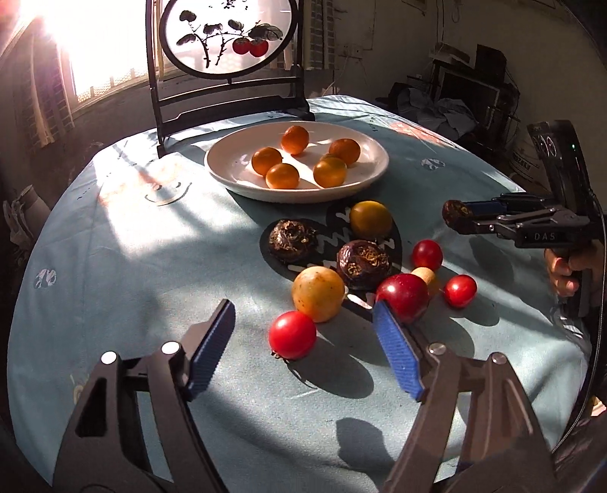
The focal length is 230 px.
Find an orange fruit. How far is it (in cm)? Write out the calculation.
Location: (266, 158)
Edge pixels: (253, 170), (277, 149)
Size in the image = sqrt((277 - 253)**2 + (170 - 149)**2) = 32 px
Real size ~ 3.9 cm
Distance from the camera = focal length * real size / size in the image = 230 * 3.9 / 32 = 28.0 cm
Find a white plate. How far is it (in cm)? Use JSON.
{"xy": [228, 158], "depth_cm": 32.6}
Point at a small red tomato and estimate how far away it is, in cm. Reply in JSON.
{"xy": [291, 336], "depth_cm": 13.3}
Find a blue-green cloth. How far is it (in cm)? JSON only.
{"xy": [121, 272], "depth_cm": 17.9}
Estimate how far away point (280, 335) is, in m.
0.133
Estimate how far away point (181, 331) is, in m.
0.150
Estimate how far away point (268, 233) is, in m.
0.230
